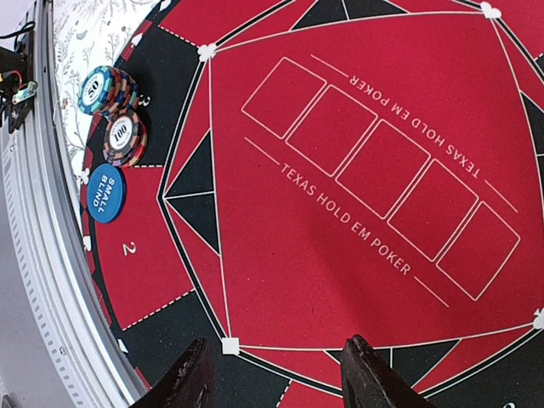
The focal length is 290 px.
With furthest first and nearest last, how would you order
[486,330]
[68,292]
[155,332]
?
1. [68,292]
2. [155,332]
3. [486,330]

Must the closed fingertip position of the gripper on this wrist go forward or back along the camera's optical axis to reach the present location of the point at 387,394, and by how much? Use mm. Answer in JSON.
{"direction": "back", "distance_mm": 38}

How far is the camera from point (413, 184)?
0.145m

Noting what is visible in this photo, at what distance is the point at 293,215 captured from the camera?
0.539ft

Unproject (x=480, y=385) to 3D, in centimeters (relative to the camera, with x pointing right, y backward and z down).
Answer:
(12.9, -12.2, 11.4)

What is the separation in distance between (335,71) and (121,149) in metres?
0.161

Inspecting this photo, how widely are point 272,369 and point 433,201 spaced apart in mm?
140

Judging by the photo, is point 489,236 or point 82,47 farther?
point 82,47

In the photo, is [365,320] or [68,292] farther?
[68,292]

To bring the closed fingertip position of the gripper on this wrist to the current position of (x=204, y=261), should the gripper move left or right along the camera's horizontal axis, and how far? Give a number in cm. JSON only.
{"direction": "left", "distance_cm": 4.6}

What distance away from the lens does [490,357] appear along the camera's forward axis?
12.2 centimetres

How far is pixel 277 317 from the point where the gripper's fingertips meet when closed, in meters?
0.072

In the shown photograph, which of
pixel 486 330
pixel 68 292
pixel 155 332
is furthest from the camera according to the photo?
pixel 68 292

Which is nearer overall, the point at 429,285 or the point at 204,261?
the point at 429,285

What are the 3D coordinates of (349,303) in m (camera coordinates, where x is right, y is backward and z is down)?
(0.043, -0.152, 0.057)

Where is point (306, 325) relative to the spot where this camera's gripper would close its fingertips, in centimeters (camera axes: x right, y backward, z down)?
(1.8, -6.5, 2.0)

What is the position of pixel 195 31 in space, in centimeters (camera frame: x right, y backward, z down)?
(-6.1, -19.5, -13.3)

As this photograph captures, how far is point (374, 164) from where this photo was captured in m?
0.152

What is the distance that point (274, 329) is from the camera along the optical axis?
0.164 m

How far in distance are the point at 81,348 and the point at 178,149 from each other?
0.229 meters

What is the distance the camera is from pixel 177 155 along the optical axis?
19.1 centimetres

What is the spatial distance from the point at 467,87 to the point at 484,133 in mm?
29

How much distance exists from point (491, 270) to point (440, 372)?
67mm

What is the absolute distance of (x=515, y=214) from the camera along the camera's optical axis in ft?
0.410

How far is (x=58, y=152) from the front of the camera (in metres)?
0.269

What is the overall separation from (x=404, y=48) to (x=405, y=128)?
0.054 m

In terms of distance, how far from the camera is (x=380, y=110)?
0.499 feet
